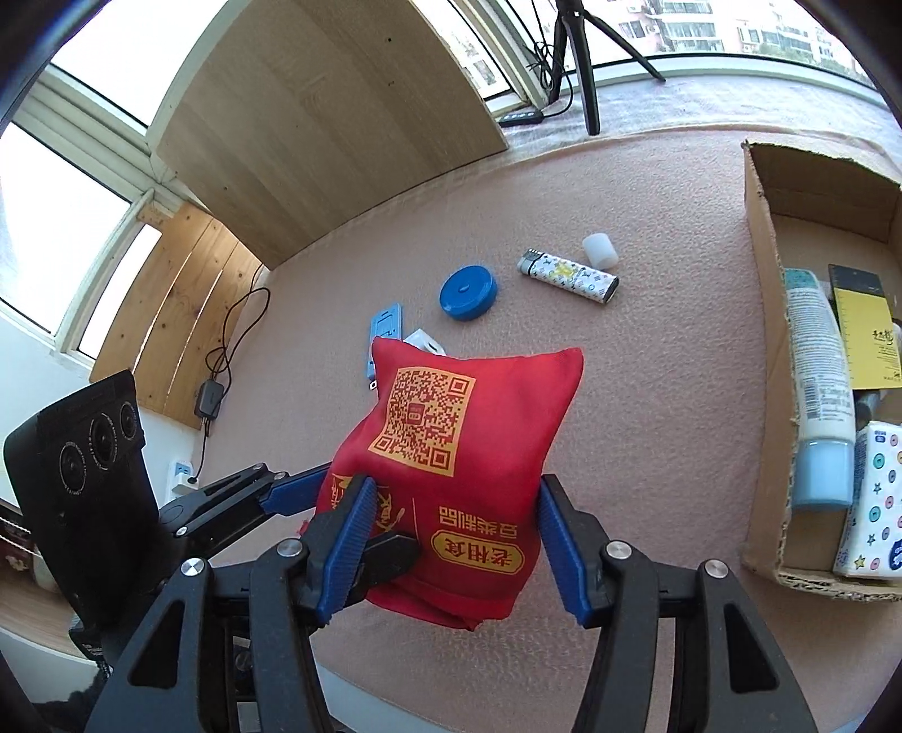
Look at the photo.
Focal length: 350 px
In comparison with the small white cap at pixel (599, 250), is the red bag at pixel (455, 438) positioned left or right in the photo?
left
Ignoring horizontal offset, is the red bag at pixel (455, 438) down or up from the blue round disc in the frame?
down
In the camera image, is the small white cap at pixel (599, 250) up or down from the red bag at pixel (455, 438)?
up
